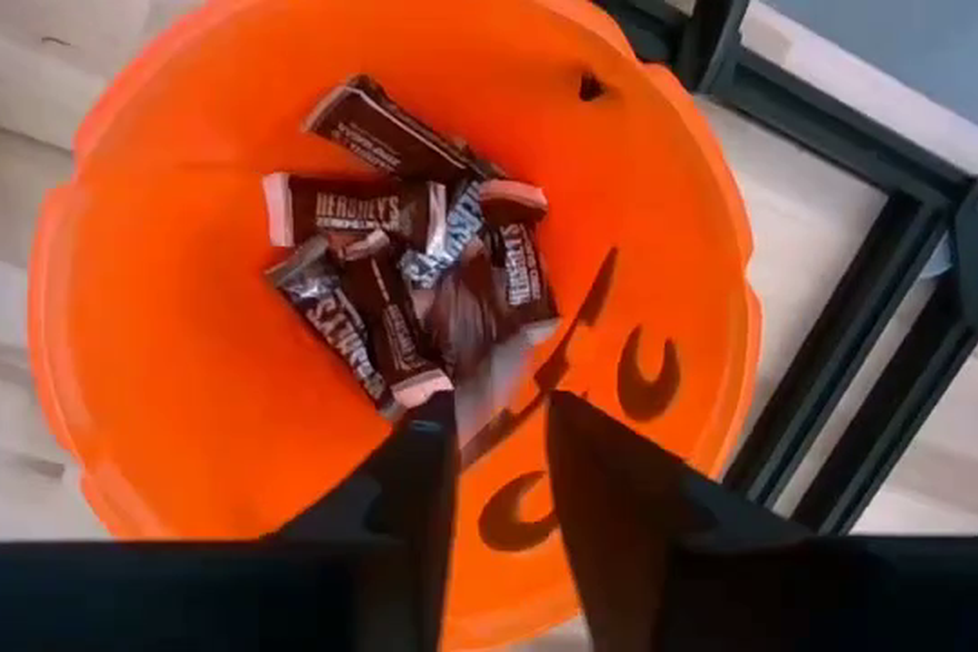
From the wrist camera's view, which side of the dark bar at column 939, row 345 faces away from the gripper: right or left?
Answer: right
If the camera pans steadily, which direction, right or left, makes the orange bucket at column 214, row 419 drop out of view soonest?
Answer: right
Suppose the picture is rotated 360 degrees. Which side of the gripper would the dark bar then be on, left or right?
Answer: right
